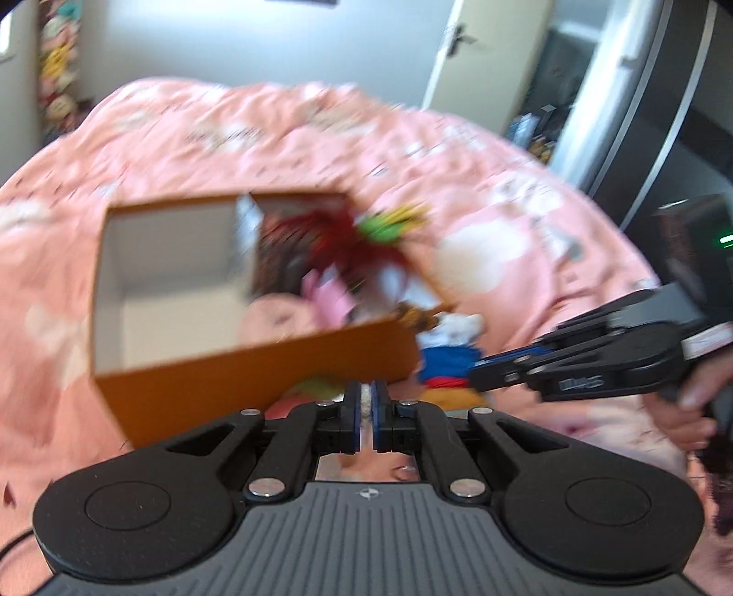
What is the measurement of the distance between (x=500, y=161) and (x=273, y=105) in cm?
69.9

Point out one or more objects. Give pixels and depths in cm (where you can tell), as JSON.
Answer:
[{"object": "fuzzy white plush ear", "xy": [365, 400]}, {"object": "rigid orange cardboard box", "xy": [257, 367], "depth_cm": 21.7}]

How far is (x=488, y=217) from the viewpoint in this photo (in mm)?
469

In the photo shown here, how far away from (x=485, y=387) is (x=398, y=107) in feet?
4.418

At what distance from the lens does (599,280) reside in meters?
0.401

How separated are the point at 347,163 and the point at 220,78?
1632 millimetres

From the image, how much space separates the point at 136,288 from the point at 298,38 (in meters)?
1.982

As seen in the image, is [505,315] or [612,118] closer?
[505,315]

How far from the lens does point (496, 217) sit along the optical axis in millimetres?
462

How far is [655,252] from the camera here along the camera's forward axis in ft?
4.513

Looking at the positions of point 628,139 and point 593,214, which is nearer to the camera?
point 593,214

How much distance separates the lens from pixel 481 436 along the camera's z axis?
0.083 meters

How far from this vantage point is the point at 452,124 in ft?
3.915

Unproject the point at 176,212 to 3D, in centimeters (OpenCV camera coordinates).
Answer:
(-20.1, -9.8, 31.1)

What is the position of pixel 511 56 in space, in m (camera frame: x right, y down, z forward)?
(1.042, -1.796, 1.814)

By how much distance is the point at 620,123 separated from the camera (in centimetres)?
141.2

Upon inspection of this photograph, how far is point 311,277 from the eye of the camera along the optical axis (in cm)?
34.9

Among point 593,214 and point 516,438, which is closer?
point 516,438
